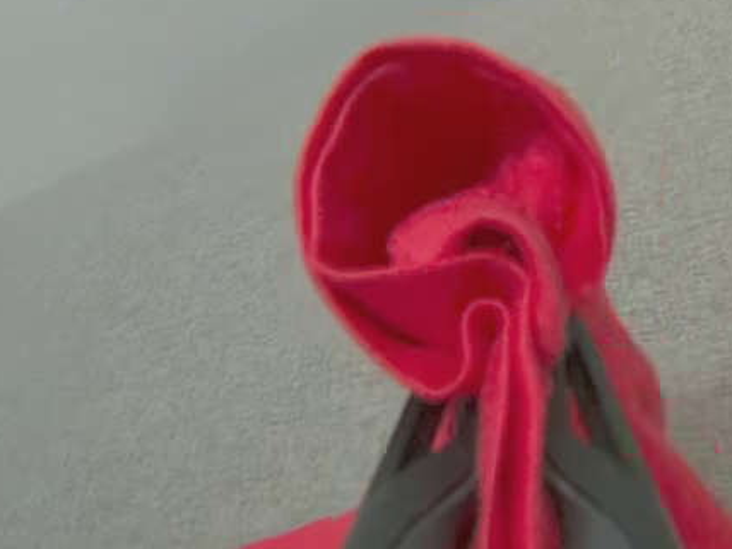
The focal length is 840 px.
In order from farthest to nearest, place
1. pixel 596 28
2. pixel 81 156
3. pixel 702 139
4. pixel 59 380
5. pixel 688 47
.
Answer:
1. pixel 81 156
2. pixel 59 380
3. pixel 596 28
4. pixel 688 47
5. pixel 702 139

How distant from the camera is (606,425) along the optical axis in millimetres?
81

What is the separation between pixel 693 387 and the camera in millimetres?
221

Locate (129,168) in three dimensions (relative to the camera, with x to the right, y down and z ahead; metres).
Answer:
(-0.136, -0.062, 0.517)

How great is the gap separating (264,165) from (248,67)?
48.2 cm

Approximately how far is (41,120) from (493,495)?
39.31 inches

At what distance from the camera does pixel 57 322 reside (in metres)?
0.447

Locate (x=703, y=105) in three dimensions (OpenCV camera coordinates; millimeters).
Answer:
(115, -58, 275)

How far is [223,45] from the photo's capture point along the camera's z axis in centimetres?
85.6

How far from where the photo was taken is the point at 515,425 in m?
0.078

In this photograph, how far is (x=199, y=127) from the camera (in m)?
0.499

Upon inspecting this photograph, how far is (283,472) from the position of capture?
0.291 meters

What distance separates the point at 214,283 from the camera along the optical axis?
1.247ft

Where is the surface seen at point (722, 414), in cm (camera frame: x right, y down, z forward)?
(9.4, 3.7, 21.3)

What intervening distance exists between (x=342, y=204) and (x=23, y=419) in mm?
357

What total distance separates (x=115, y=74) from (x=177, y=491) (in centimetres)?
68.2

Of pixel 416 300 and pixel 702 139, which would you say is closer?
pixel 416 300

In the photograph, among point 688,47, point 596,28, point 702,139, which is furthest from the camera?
point 596,28

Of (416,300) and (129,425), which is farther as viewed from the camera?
(129,425)

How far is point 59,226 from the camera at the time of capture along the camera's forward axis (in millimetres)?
525

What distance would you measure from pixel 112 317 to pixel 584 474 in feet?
1.208
